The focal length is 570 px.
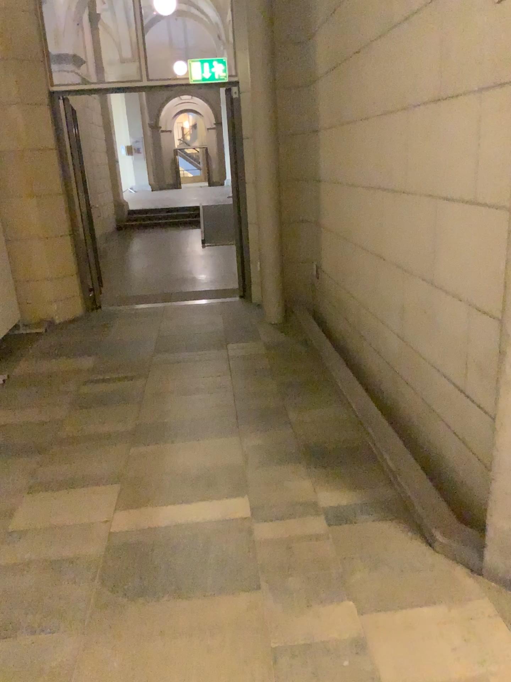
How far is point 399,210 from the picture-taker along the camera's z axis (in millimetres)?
3025

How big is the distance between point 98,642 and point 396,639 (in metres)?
0.94

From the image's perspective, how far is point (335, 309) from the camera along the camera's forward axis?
463cm

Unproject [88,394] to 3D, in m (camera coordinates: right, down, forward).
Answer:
(-1.11, 0.41, 3.78)

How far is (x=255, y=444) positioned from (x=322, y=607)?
46.9 inches

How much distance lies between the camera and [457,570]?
2.02m

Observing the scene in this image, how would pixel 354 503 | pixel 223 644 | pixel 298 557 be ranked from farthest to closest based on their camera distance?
pixel 354 503
pixel 298 557
pixel 223 644

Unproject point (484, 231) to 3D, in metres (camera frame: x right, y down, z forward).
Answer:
(0.86, -0.38, 2.10)

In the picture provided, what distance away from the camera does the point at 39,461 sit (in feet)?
9.76

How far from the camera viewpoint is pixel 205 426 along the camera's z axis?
3.26 m

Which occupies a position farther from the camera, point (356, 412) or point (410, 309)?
point (356, 412)

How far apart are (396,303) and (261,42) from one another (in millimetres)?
2701

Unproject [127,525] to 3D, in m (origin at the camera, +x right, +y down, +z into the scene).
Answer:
(-0.54, 0.81, 2.40)

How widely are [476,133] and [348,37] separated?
1.90 m

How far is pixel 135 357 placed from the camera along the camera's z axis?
14.6 ft

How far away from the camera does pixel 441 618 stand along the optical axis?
183 cm

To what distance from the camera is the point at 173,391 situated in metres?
3.77

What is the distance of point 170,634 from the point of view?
1825mm

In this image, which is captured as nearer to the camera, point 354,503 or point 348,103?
point 354,503

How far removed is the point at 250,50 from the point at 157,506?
372cm

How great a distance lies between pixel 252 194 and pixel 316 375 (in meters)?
1.85

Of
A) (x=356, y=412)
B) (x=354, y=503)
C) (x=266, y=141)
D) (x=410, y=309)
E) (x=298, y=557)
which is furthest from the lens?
(x=266, y=141)

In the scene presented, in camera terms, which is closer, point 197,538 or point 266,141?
point 197,538
